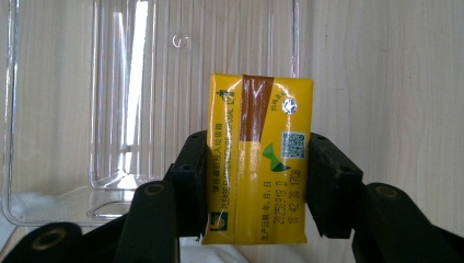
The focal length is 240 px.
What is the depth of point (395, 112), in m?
0.212
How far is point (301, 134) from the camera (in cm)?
7.7
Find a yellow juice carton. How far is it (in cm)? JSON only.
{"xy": [259, 105], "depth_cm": 7.4}
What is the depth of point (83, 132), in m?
0.203
